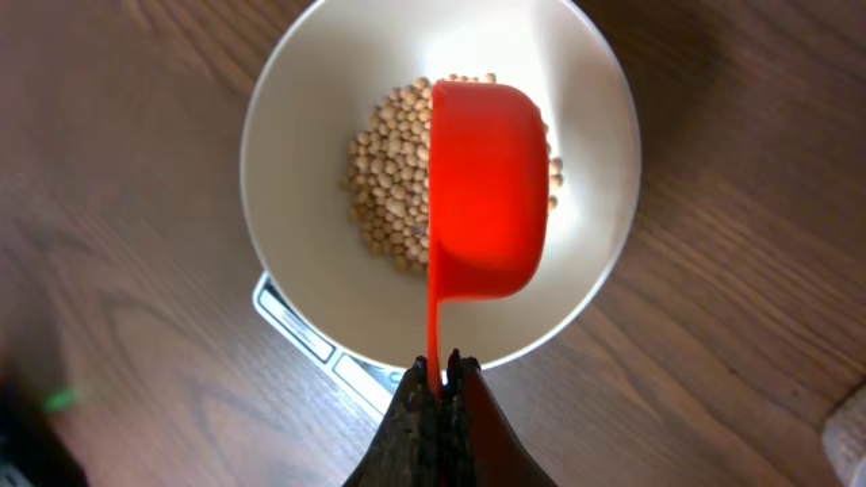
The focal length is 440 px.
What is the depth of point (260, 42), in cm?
30.2
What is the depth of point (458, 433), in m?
0.07
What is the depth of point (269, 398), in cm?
33.2
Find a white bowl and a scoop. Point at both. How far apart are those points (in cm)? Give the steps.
White bowl: at (359, 46), depth ~ 20.7 cm
Scoop: at (489, 141), depth ~ 9.1 cm
Offset in the image plane ~ 8.5 cm
Depth offset = 20.7 - 9.1 = 11.6 cm
Straight-line distance = sqrt(offset in the image plane**2 + depth offset**2) = sqrt(8.5**2 + 11.6**2) = 14.4 cm
